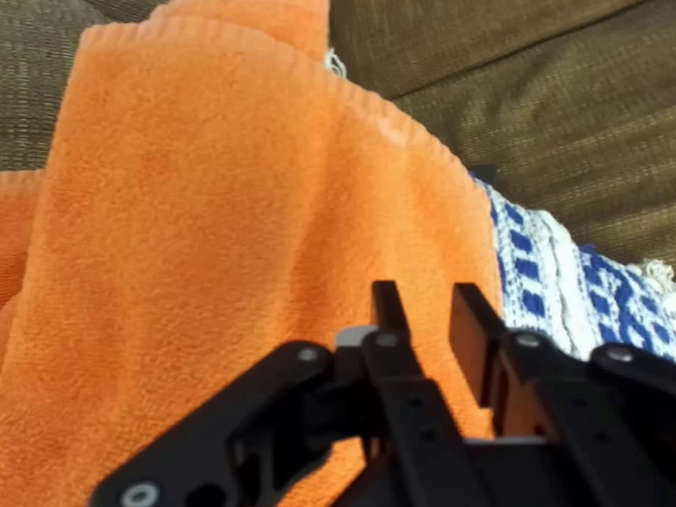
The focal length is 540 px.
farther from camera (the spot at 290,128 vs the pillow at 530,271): The pillow at 530,271.
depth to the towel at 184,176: 20 cm.
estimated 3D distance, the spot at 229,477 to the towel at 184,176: 14 cm.
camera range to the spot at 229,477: 9 cm.
